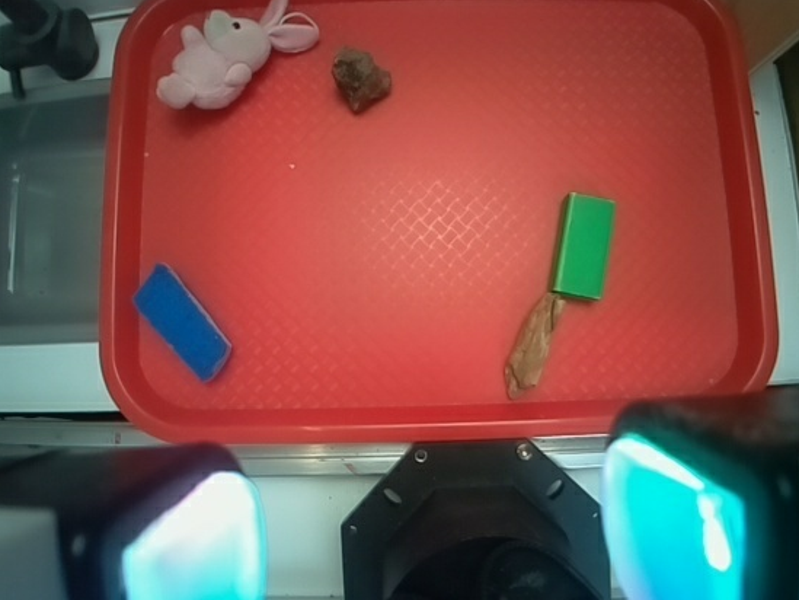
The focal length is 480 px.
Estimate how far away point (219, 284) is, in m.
0.295
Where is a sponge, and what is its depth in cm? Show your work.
Pixel: (165, 303)
Endpoints: (146, 279), (222, 368)
Apparent size = sqrt((222 - 146)^2 + (368 - 279)^2) = 117 px
Real size: about 7.3 cm
Distance = focal length * real size / apparent size = 480 * 7.3 / 117 = 29.9 cm
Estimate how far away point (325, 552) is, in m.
0.285
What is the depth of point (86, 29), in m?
0.295
